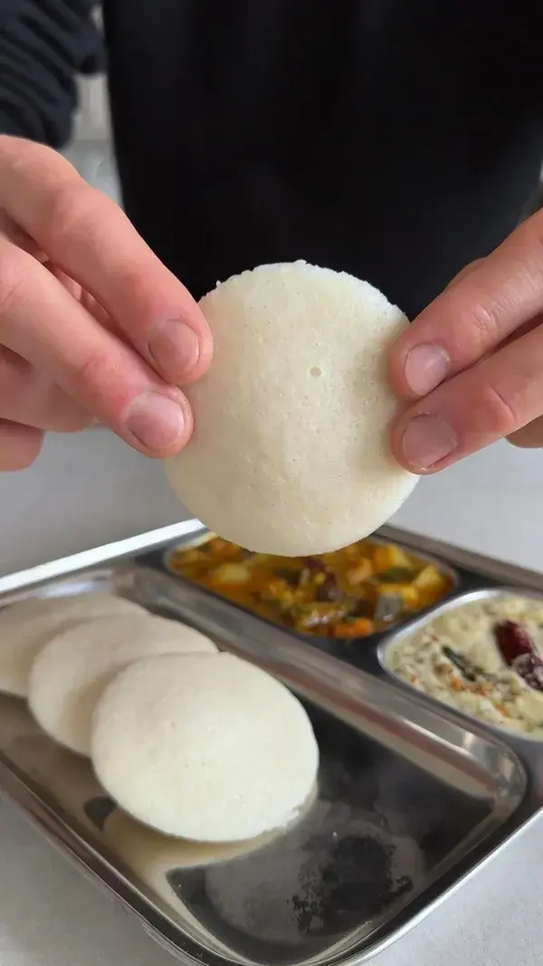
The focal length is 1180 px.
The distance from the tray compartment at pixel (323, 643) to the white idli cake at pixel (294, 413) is 155 mm.
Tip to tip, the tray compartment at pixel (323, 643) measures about 117 mm.
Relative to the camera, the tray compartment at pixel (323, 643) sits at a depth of 449 mm.
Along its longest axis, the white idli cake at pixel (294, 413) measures 79 mm.
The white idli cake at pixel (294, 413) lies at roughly 317 mm from the camera.
